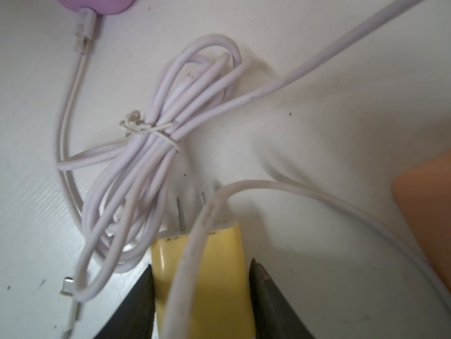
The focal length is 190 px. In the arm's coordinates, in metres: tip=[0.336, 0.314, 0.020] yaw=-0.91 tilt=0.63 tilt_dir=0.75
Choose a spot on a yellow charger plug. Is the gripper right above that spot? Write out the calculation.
Yellow charger plug: pixel (222, 260)
Where the gripper would land: (202, 277)
Gap right in the image ≈ 0.009 m
Gap up in the image ≈ 0.011 m
Image right, in the arm's axes = (cos(yaw), sin(yaw)) = (cos(-0.91), sin(-0.91)) = (0.614, -0.790)
Image up, in the arm's axes = (-sin(yaw), cos(yaw)) = (0.790, 0.614)
Move = gap right × image right + gap up × image up = 0.009 × (0.614, -0.790) + 0.011 × (0.790, 0.614) = (0.014, 0.000) m
Goal = tip + move = (0.336, 0.314) + (0.014, 0.000) = (0.350, 0.314) m
Length of the move = √(0.014² + 0.000²) = 0.014 m
Lined up (within 0.02 m)? 0.014 < 0.02, so yes
